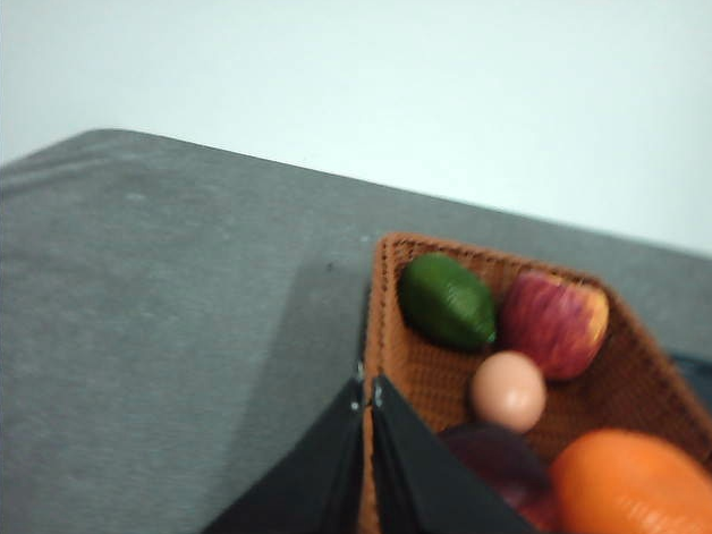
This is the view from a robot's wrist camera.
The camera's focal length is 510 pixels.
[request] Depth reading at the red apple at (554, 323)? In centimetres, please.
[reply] 33.8
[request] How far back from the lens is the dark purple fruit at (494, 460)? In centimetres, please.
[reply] 21.1
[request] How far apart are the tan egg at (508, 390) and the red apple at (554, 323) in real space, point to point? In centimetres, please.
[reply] 7.1
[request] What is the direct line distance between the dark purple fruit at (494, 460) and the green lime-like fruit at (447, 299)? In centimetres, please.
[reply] 16.0
